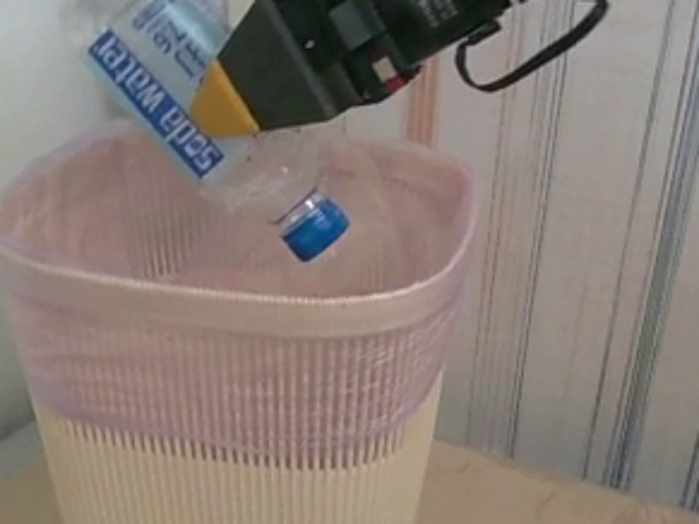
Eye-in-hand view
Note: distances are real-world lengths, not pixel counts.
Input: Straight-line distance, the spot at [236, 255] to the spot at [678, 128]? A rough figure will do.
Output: 35cm.
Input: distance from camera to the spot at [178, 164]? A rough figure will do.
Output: 46cm.
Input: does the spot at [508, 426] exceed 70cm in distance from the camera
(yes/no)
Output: Yes.
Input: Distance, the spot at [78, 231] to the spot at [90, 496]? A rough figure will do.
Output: 16cm.
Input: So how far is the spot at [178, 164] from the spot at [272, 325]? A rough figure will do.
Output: 9cm.
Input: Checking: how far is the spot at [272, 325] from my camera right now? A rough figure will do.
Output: 44cm.
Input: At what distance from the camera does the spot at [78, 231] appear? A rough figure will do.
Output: 59cm.
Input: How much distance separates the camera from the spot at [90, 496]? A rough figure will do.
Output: 52cm.
